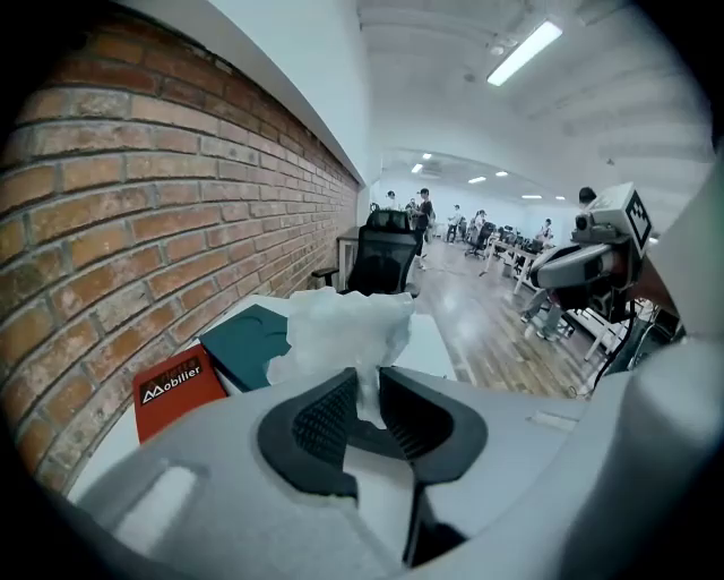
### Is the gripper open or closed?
The gripper is mostly closed, with its jaws pinching a crumpled white material.

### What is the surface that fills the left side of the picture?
It is a brick wall.

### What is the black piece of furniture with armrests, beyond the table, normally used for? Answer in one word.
Sitting

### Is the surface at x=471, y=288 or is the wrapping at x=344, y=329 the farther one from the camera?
the surface at x=471, y=288

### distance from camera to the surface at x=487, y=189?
12.3 feet

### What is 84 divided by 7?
84 divided by 7 is 12.

